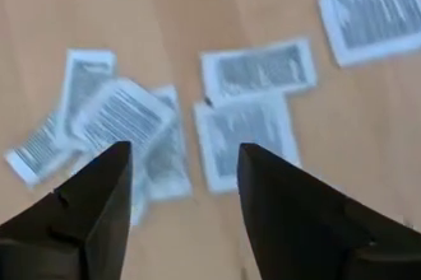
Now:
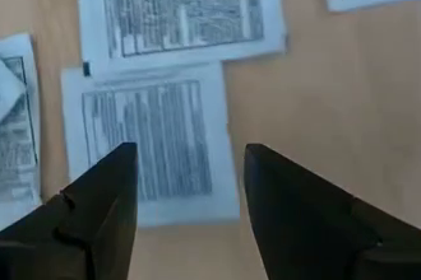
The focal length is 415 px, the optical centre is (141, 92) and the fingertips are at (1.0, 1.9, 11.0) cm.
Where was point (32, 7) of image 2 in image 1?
[172, 70]
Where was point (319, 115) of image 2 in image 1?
[340, 121]
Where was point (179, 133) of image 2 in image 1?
[265, 135]
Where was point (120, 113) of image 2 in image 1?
[231, 126]
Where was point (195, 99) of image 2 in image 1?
[272, 116]
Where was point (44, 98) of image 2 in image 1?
[185, 119]
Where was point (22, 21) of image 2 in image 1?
[167, 78]
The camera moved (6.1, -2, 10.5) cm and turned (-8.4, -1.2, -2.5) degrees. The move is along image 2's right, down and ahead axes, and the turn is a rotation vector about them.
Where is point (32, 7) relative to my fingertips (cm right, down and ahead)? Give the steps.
Same point in image 1: (172, 70)
Lens distortion: small
Without the rotation = (172, 70) rotated by (8.4, 1.2, 2.5) degrees = (184, 10)
Parallax in x = 184 − 32 = 152 px
Pixels from centre = 184 − 141 = 43 px
Depth = (focal length × move right − pixels from centre × move ahead) / parallax = (415 × 6.1 − 43 × 10.5) / 152 = (2531.5 − 451.5) / 152 = 2080 / 152 = 13.7 cm
Right of the camera = (x − centre x) × depth / focal length = (32 − 141) × 13.7 / 415 = -3.6 cm
Down from the camera = (y − centre y) × depth / focal length = (7 − 92) × 13.7 / 415 = -2.8 cm
Offset = (right, down, depth) − fingertips = (-3.6, -2.8, 13.7) − (1.0, 1.9, 11.0) = (-4.6, -4.7, 2.7) cm
Would the fingertips close on that exact spot? no
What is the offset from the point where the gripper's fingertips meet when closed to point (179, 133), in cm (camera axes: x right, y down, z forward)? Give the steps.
Same point in image 1: (265, 135)
Lens distortion: small
Without the rotation = (265, 135) rotated by (8.4, 1.2, 2.5) degrees = (273, 80)
Parallax in x = 273 − 179 = 94 px
Pixels from centre = 273 − 141 = 132 px
Depth = (focal length × move right − pixels from centre × move ahead) / parallax = (415 × 6.1 − 132 × 10.5) / 94 = (2531.5 − 1386) / 94 = 1145.5 / 94 = 12.2 cm
Right of the camera = (x − centre x) × depth / focal length = (179 − 141) × 12.2 / 415 = 1.1 cm
Down from the camera = (y − centre y) × depth / focal length = (133 − 92) × 12.2 / 415 = 1.2 cm
Offset = (right, down, depth) − fingertips = (1.1, 1.2, 12.2) − (1.0, 1.9, 11.0) = (0.1, -0.7, 1.2) cm
Would the fingertips close on that exact spot? maybe
